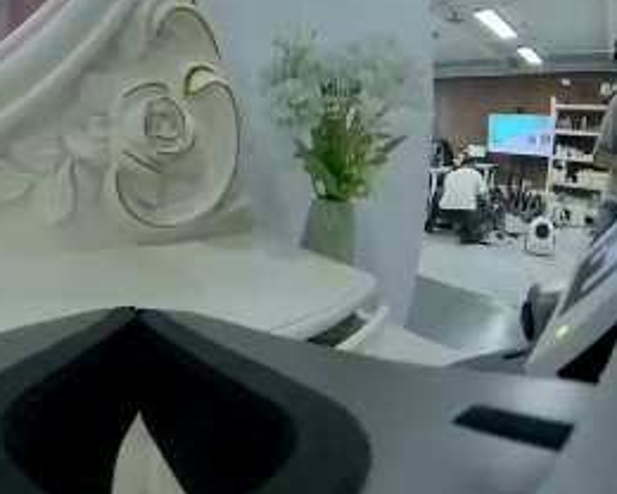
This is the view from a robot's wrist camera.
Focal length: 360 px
Of pixel (105, 241) and pixel (88, 347), the more remote from the camera is pixel (105, 241).
In terms of distance to the camera, between pixel (411, 219) and pixel (409, 414) the larger belongs to pixel (411, 219).
The depth gap between pixel (10, 376) and the farther pixel (150, 165) is 16.9 cm.
In camera coordinates, pixel (29, 390) has a depth of 5.8 cm.
The actual distance between pixel (105, 241) and pixel (409, 414) is close to 23.6 cm.
Measured point to point, pixel (411, 219) and pixel (10, 376) are 75.4 cm apart.
The Euclidean distance from pixel (29, 390) to pixel (150, 165) measures 20.0 cm.
